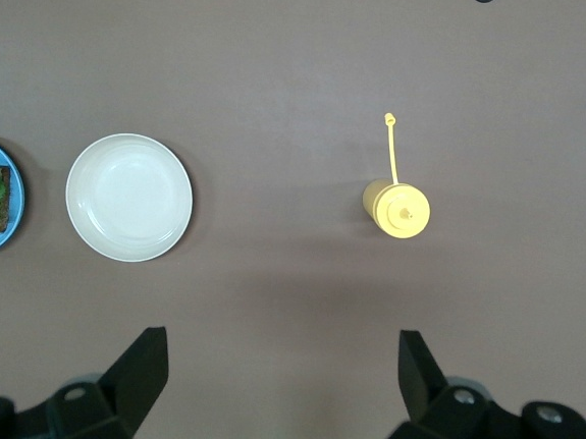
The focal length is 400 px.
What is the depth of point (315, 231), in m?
0.622
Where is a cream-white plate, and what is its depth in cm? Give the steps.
Position in the image: (127, 189)
Edges: (129, 133), (129, 261)
Span in the image = 261 − 133 = 128 px
True span ≈ 19.8 cm
Distance from the camera = focal length × true span ÷ span in the image = 400 × 19.8 ÷ 128 = 61.9 cm
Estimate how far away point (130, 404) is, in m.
0.120
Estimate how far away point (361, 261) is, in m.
0.624
